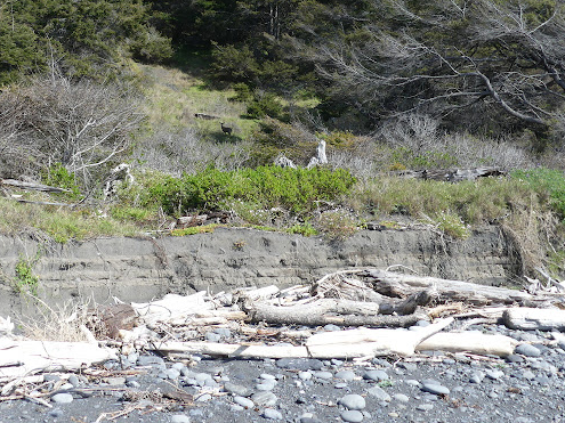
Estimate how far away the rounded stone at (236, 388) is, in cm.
522.7
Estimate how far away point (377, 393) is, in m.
5.20
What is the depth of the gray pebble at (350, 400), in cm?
500.6
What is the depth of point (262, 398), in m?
5.05
